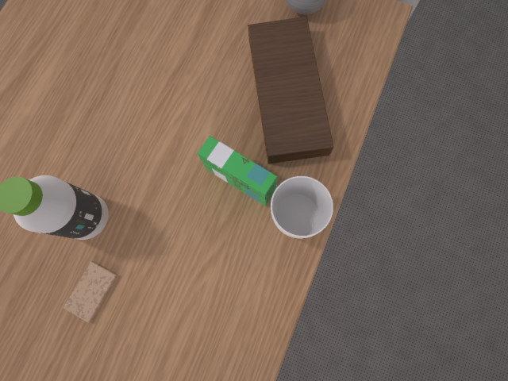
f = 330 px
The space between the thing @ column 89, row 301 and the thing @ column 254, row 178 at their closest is 5.8 in.
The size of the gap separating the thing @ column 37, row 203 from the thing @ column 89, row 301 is 1.0 in.
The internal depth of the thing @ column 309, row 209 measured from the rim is 1.9 in.
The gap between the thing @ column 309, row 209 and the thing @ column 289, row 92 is 1.3 in.
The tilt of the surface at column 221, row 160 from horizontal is 1°.
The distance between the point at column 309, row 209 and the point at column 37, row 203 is 10.0 in.
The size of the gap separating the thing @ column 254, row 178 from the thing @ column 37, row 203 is 4.7 in.
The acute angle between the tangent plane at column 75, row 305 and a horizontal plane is 0°.
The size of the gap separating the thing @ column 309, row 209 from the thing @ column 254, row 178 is 0.2 in.
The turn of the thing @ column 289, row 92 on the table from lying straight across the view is 82°.
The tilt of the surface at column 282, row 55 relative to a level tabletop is 0°.
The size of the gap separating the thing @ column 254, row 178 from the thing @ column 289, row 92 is 0.8 in.
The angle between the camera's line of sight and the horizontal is 76°.
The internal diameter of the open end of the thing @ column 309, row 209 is 2.2 in.
